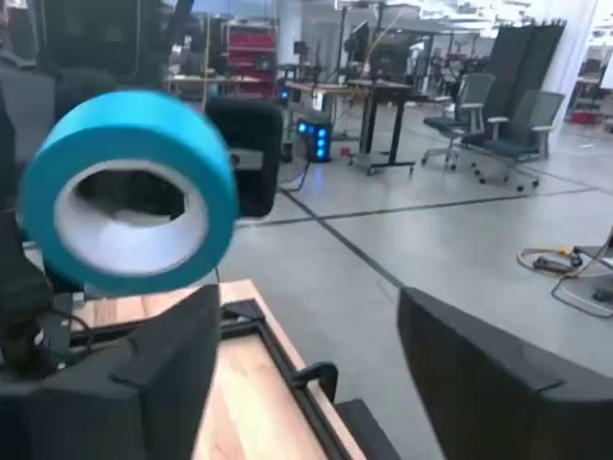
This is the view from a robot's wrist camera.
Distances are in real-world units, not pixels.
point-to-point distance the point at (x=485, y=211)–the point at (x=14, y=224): 419.0cm
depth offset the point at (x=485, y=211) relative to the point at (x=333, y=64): -168.4cm
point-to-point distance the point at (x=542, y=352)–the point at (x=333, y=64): 620.6cm
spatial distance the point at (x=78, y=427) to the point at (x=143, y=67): 20.6cm
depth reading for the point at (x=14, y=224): 50.5cm
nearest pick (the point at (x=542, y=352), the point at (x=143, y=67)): the point at (x=542, y=352)
